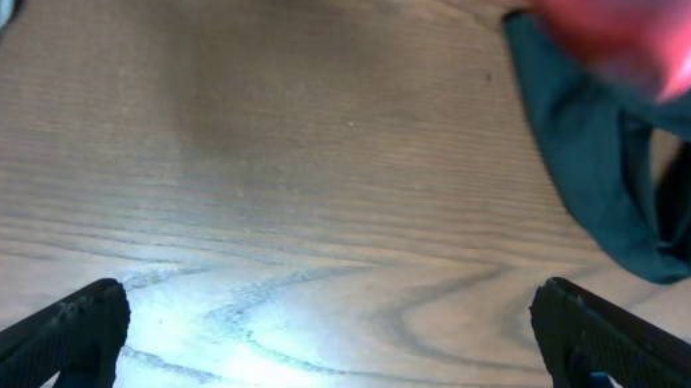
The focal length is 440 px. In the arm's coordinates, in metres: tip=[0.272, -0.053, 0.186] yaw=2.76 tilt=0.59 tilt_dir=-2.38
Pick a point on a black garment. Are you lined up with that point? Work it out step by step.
Black garment: pixel (664, 228)
Going straight down, the gripper lands at: (250, 219)
Error right in the picture ≈ 0.337 m
Error up in the picture ≈ -0.011 m
Picture right, in the arm's axes = (cos(yaw), sin(yaw)) = (cos(2.76), sin(2.76)) = (-0.928, 0.372)
Picture up, in the arm's axes = (-sin(yaw), cos(yaw)) = (-0.372, -0.928)
Move = error right × picture right + error up × picture up = 0.337 × (-0.928, 0.372) + (-0.011) × (-0.372, -0.928) = (-0.309, 0.136) m
New position = tip + move = (0.272, -0.053) + (-0.309, 0.136) = (-0.037, 0.083) m
Length of the move = √((-0.309)² + 0.136²) = 0.338 m
Lined up (within 0.02 m)? 0.338 ≥ 0.02, so no
